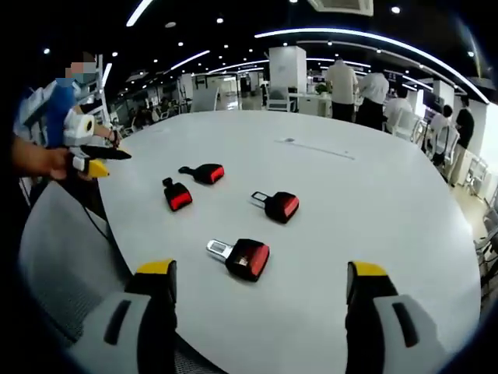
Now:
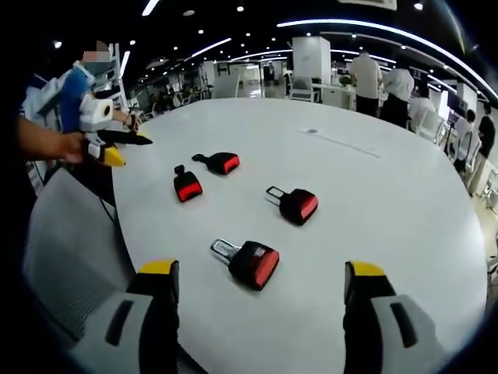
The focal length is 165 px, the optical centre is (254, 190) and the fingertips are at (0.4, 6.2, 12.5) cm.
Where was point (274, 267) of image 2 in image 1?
[266, 260]
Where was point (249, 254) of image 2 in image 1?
[242, 250]
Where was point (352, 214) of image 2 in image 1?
[331, 211]
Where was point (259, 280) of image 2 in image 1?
[254, 272]
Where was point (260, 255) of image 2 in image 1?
[253, 250]
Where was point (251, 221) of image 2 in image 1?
[239, 223]
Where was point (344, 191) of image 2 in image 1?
[322, 192]
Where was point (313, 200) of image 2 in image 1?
[295, 200]
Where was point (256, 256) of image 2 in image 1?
[249, 251]
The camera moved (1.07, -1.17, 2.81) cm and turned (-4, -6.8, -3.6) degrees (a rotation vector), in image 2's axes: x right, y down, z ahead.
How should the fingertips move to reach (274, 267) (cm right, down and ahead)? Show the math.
In image 1: (266, 260)
Lens distortion: too large to triangulate
Depth by eye ≈ 17.6 cm
Right of the camera ≈ 2.3 cm
Down from the camera ≈ 8.9 cm
From the fingertips = (right, down, depth) - fingertips = (2.3, 8.9, 17.6) - (0.4, 6.2, 12.5) = (1.9, 2.7, 5.1) cm
Would the fingertips close on that exact spot? no
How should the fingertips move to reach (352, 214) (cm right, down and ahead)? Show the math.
In image 1: (331, 211)
Lens distortion: too large to triangulate
Depth by eye ≈ 23.8 cm
Right of the camera ≈ 16.3 cm
Down from the camera ≈ 4.0 cm
From the fingertips = (right, down, depth) - fingertips = (16.3, 4.0, 23.8) - (0.4, 6.2, 12.5) = (15.9, -2.2, 11.3) cm
Would the fingertips close on that exact spot? no
